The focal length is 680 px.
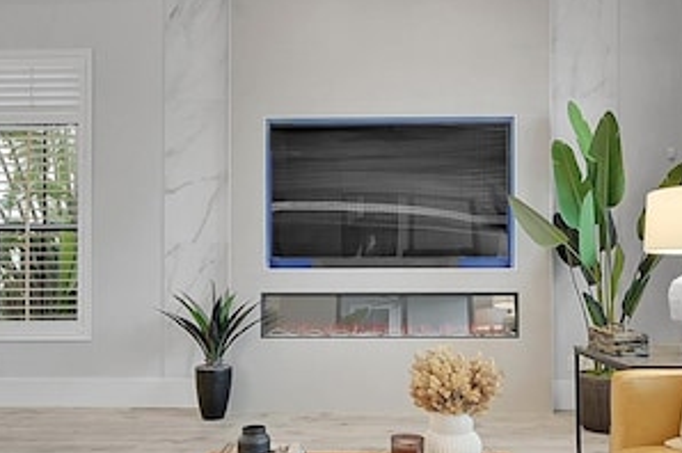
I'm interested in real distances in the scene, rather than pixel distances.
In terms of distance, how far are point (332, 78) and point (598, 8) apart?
1.92 meters

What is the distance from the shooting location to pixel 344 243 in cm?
464

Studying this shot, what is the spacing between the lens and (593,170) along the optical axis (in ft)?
13.4

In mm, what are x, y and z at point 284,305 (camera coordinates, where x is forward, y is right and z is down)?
(4644, -379, 550)

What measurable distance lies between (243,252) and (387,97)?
1447 millimetres

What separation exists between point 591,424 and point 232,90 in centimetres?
315

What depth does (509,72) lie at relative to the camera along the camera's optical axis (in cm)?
460

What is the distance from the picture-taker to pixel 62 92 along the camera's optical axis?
490cm

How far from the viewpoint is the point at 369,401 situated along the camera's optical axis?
176 inches

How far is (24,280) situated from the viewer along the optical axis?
4844 millimetres

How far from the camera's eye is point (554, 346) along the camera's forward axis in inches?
180

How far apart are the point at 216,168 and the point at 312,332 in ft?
4.39

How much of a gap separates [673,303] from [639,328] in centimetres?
179

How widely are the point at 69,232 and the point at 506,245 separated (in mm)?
3054

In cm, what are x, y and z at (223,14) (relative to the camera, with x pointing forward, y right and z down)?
(484, -82, -148)

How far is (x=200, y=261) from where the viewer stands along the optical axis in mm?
4777

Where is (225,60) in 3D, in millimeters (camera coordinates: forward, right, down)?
(4818, -801, -1154)

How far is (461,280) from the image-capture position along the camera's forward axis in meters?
4.53
